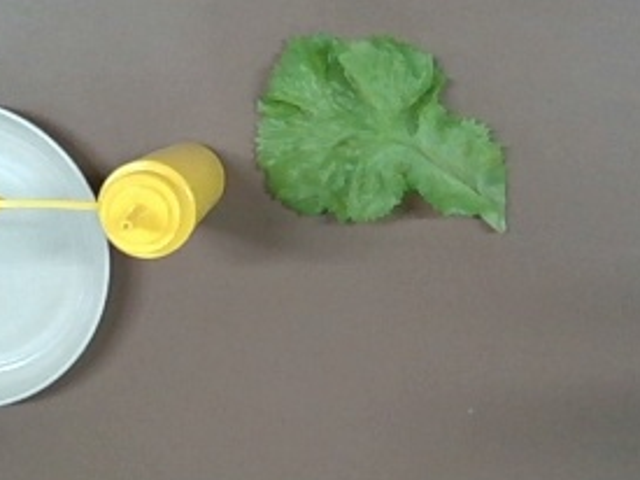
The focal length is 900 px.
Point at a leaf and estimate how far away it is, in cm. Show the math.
Pixel: (357, 133)
Opposite edges: (260, 122), (492, 136)
Apparent span = √((492 - 260)² + (136 - 122)²) = 232 px
Real span ≈ 14.2 cm
Depth = focal length × real span / apparent span = 900 × 14.2 / 232 = 55.1 cm
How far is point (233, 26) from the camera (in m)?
0.554
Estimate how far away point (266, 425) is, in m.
0.596
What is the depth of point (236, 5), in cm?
55.2
